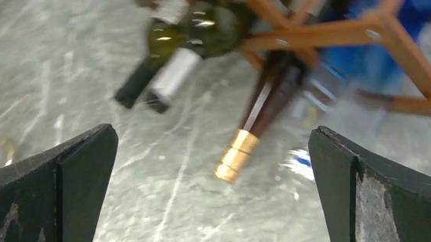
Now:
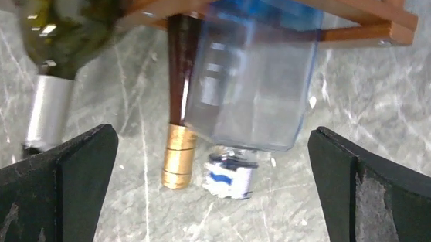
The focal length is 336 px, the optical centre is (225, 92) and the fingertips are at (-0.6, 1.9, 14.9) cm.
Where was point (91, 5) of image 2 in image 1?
[237, 22]
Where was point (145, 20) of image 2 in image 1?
[269, 46]
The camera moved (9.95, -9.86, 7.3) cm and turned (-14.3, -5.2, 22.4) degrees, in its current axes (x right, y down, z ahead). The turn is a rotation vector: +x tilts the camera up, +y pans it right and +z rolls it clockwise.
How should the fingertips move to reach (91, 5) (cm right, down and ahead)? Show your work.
Same point in image 1: (237, 22)
Lens distortion: small
Corrected for the turn = (237, 22) rotated by (14.3, 5.2, -22.4) degrees = (222, -76)
Shift in x = 222 - 91 = 131 px
Pixels from centre = 222 - 225 = -3 px
Depth = (focal length · move right - pixels from centre · move ahead) / shift = (336 · 9.95 - (-3) · 7.3) / 131 = (3343.2 - (-21.9)) / 131 = 3365.1 / 131 = 25.7 cm
Right of the camera = (x - centre x) · depth / focal length = (91 - 225) · 25.7 / 336 = -10.2 cm
Down from the camera = (y - centre y) · depth / focal length = (5 - 92) · 25.7 / 336 = -6.7 cm
From the fingertips = (right, down, depth) - fingertips = (-10.2, -6.7, 25.7) - (-0.6, 1.9, 14.9) = (-9.6, -8.6, 10.8) cm
Between the fingers? no
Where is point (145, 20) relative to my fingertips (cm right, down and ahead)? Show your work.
Same point in image 1: (269, 46)
Lens distortion: small
Corrected for the turn = (269, 46) rotated by (14.3, 5.2, -22.4) degrees = (264, -65)
Shift in x = 264 - 145 = 119 px
Pixels from centre = 264 - 225 = 39 px
Depth = (focal length · move right - pixels from centre · move ahead) / shift = (336 · 9.95 - 39 · 7.3) / 119 = (3343.2 - 284.7) / 119 = 3058.5 / 119 = 25.7 cm
Right of the camera = (x - centre x) · depth / focal length = (145 - 225) · 25.7 / 336 = -6.1 cm
Down from the camera = (y - centre y) · depth / focal length = (20 - 92) · 25.7 / 336 = -5.5 cm
From the fingertips = (right, down, depth) - fingertips = (-6.1, -5.5, 25.7) - (-0.6, 1.9, 14.9) = (-5.5, -7.4, 10.8) cm
Between the fingers? no
